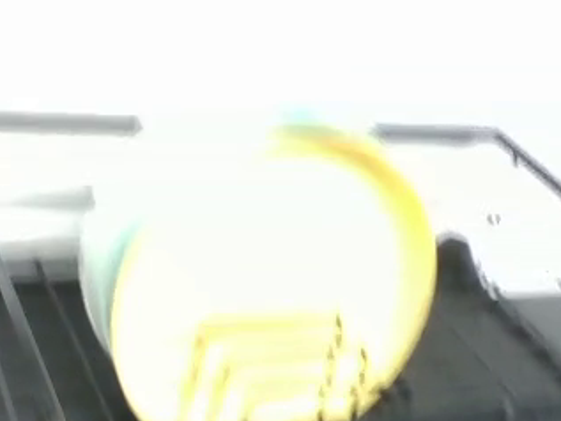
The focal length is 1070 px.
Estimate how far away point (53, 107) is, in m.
0.68
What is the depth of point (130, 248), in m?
0.57
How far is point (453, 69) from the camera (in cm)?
77.8
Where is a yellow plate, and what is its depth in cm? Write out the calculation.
Location: (269, 303)
Opposite edges: (128, 399), (421, 208)
Apparent span = sqrt((421 - 128)^2 + (399 - 208)^2) = 350 px
True span: about 20.4 cm
Distance from the camera = focal length * true span / apparent span = 1070 * 20.4 / 350 = 62.4 cm
